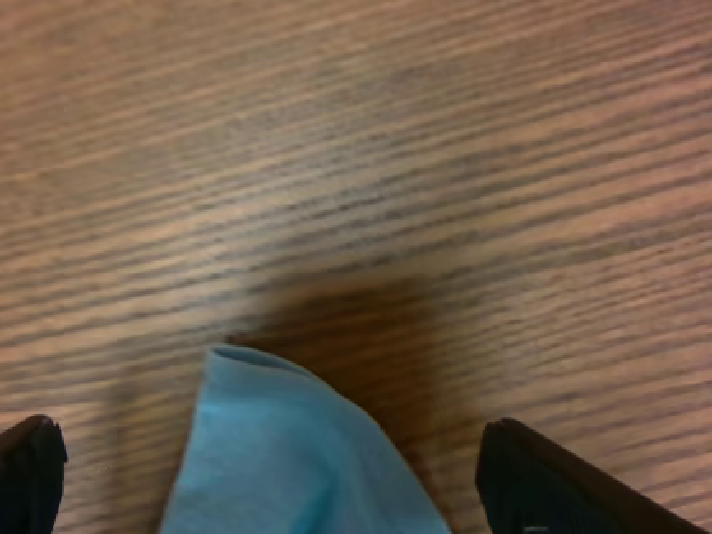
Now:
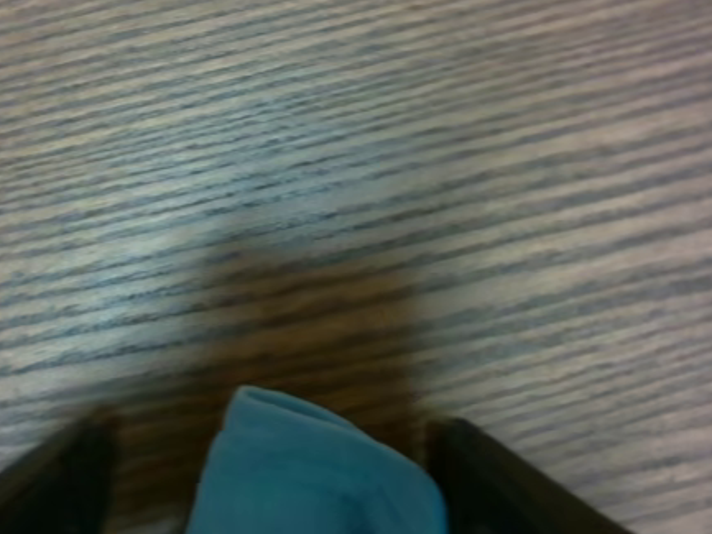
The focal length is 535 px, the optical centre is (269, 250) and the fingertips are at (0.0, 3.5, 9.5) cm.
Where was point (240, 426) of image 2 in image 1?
[215, 376]
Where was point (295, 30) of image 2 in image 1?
[263, 62]
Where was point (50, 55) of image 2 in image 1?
[74, 90]
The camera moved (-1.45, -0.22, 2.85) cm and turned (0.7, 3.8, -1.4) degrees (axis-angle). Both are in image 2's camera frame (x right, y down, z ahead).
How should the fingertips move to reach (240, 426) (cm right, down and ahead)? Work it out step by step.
Match in image 1: (215, 376)
Lens distortion: small
Corrected for the turn = (215, 376) rotated by (-0.7, -3.8, 1.4) degrees = (175, 382)
Shift in x = 175 − 240 = -65 px
Pixels from centre = 175 − 269 = -94 px
Depth = (focal length × move right − pixels from centre × move ahead) / shift = (535 × (-1.45) − (-94) × 2.85) / (-65) = (-775.75 − (-267.9)) / (-65) = -507.85 / (-65) = 7.8 cm
Right of the camera = (x − centre x) × depth / focal length = (240 − 269) × 7.8 / 535 = -0.4 cm
Down from the camera = (y − centre y) × depth / focal length = (426 − 250) × 7.8 / 535 = 2.6 cm
From the fingertips = (right, down, depth) − fingertips = (-0.4, 2.6, 7.8) − (0.0, 3.5, 9.5) = (-0.4, -0.9, -1.7) cm
Between the fingers? maybe
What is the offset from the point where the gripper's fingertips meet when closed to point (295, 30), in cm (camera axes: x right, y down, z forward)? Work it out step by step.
Match in image 1: (263, 62)
Lens distortion: small
Corrected for the turn = (263, 62) rotated by (-0.7, -3.8, 1.4) degrees = (232, 68)
Shift in x = 232 − 295 = -63 px
Pixels from centre = 232 − 269 = -37 px
Depth = (focal length × move right − pixels from centre × move ahead) / shift = (535 × (-1.45) − (-37) × 2.85) / (-63) = (-775.75 − (-105.45)) / (-63) = -670.3 / (-63) = 10.6 cm
Right of the camera = (x − centre x) × depth / focal length = (295 − 269) × 10.6 / 535 = 0.5 cm
Down from the camera = (y − centre y) × depth / focal length = (30 − 250) × 10.6 / 535 = -4.4 cm
From the fingertips = (right, down, depth) − fingertips = (0.5, -4.4, 10.6) − (0.0, 3.5, 9.5) = (0.5, -7.9, 1.1) cm
Between the fingers? no
